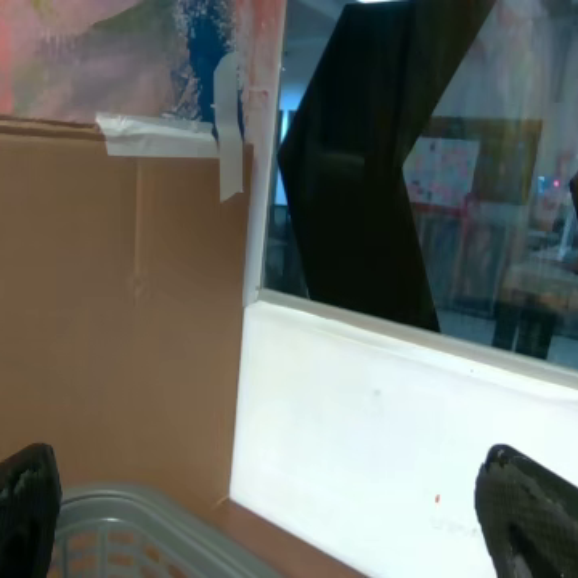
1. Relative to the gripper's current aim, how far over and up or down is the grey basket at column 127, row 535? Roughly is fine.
Left 126 millimetres, down 340 millimetres.
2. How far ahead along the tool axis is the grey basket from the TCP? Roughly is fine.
Approximately 256 millimetres.
